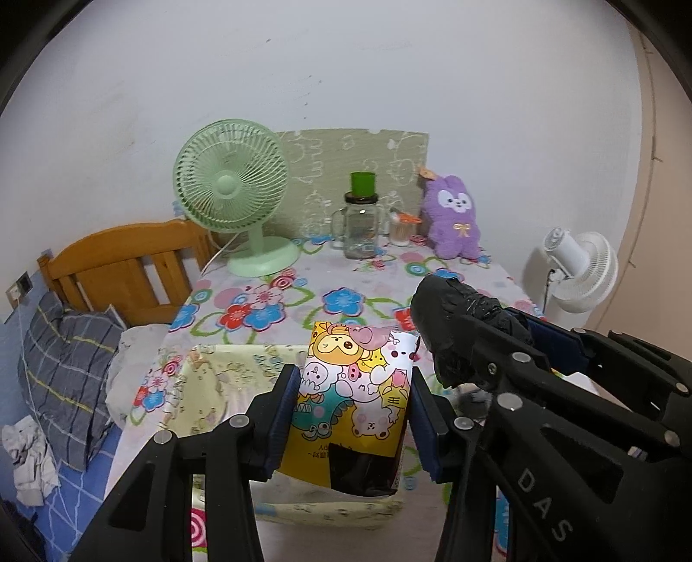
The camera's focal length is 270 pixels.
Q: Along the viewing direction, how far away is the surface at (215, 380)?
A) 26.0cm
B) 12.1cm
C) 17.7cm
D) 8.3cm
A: A
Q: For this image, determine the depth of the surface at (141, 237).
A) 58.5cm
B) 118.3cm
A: A
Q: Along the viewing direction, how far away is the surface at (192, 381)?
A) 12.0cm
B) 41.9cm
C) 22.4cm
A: C
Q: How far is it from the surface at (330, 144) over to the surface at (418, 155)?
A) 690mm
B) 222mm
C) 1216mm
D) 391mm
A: B
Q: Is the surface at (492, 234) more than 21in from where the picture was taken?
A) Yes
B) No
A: A
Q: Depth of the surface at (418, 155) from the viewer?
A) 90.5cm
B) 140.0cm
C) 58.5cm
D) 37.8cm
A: C
